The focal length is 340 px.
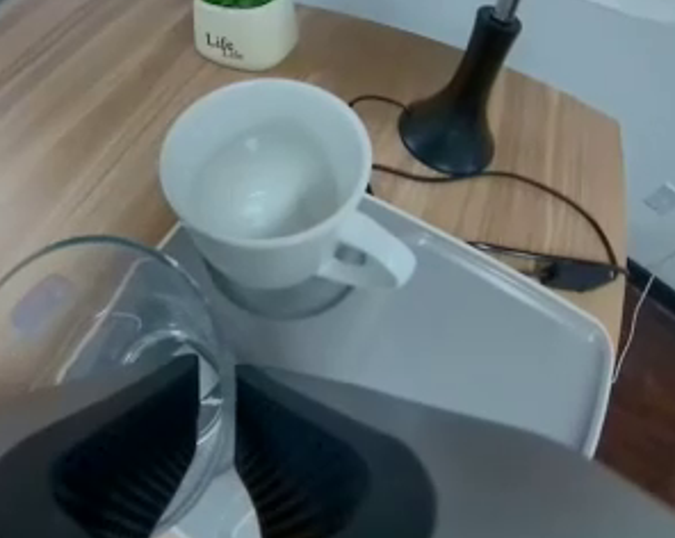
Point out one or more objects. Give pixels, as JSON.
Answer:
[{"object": "white mug", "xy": [265, 178]}, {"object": "clear glass cup", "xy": [83, 313]}]

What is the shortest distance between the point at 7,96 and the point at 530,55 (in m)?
0.733

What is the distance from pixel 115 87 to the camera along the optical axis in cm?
29.5

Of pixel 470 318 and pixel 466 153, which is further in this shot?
pixel 466 153

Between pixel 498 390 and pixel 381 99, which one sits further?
pixel 381 99

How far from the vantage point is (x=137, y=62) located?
0.313 m

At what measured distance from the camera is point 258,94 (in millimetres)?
122

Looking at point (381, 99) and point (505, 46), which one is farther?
point (381, 99)

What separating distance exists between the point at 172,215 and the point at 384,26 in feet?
1.145

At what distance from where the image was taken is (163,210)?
25.6 cm

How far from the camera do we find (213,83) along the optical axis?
0.312 m

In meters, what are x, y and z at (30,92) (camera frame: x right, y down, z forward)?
(-0.381, -0.219, 0.279)

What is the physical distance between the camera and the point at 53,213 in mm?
238

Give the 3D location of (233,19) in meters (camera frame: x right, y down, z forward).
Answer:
(-0.087, -0.241, 0.266)

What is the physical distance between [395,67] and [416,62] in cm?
2.8

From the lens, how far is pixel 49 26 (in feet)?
1.076

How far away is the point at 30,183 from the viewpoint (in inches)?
9.54

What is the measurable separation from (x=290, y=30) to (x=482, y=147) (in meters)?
0.226
